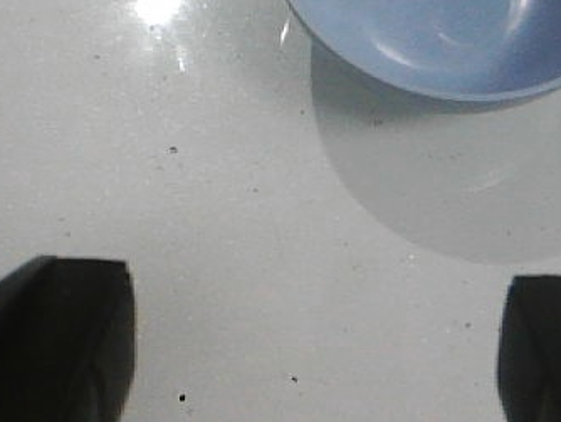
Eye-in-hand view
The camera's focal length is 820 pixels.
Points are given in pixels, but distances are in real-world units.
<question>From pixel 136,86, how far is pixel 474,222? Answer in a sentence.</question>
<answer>I get 0.138 metres.</answer>
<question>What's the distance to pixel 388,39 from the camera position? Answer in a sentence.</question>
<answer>It's roughly 0.319 metres from the lens.</answer>
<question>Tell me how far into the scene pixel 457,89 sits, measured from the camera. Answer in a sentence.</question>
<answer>Its depth is about 0.313 metres.</answer>
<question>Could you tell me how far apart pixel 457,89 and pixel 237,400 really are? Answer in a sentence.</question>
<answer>The distance is about 0.140 metres.</answer>
